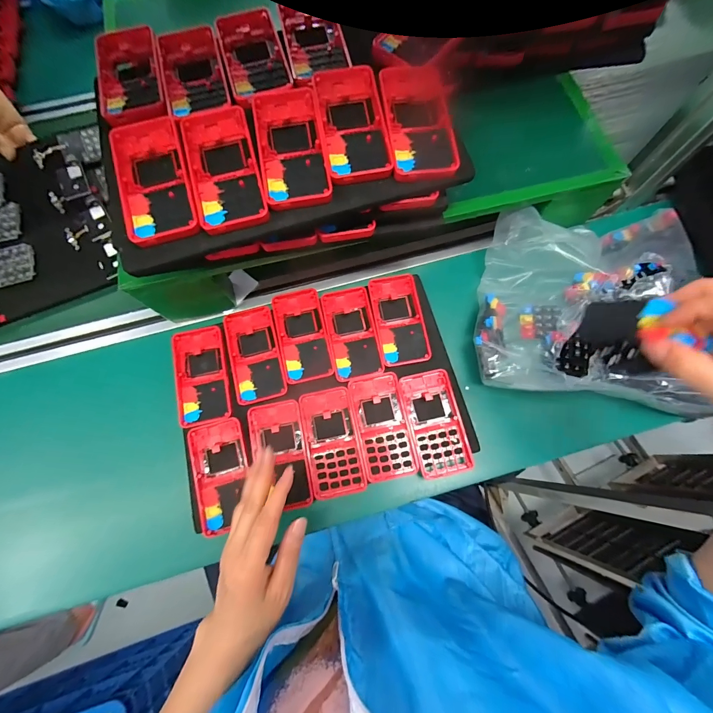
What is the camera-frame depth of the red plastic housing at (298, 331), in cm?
42.7
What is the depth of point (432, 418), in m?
0.393
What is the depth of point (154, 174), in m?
0.301
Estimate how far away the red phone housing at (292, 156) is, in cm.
32.2
